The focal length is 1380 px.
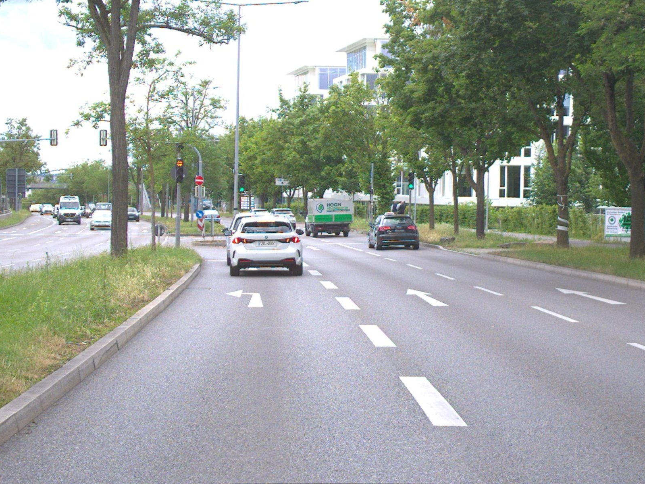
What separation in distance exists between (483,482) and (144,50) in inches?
1030

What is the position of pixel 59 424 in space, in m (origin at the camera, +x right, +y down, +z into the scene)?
(-1.91, 1.31, 10.00)

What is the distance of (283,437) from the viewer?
950 cm

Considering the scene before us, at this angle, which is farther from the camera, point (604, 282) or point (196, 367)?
point (604, 282)

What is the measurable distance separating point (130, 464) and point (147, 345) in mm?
7809

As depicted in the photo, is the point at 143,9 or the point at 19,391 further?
the point at 143,9

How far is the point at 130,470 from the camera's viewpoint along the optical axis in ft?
27.3

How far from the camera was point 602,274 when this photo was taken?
31.3 meters

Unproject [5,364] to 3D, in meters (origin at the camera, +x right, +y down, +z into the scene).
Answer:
(-2.74, 1.05, 11.93)

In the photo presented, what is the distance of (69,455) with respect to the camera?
28.9 ft

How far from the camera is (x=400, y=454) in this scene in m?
8.88

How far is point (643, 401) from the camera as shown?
38.0ft

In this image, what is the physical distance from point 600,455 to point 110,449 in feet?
10.4

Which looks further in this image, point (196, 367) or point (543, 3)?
point (543, 3)

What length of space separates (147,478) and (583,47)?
2618 cm

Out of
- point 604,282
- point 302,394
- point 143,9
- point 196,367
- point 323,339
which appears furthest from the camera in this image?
point 143,9

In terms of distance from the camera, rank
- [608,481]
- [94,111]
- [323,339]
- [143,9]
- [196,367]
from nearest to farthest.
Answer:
[608,481] → [196,367] → [323,339] → [143,9] → [94,111]

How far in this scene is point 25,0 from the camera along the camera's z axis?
34807mm

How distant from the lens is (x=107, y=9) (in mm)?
33448

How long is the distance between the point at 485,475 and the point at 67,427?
3269 millimetres

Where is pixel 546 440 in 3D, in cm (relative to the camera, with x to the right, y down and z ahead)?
(155, 136, 953)

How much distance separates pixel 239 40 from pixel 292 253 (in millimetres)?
5268

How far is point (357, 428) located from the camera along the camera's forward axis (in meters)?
10.1
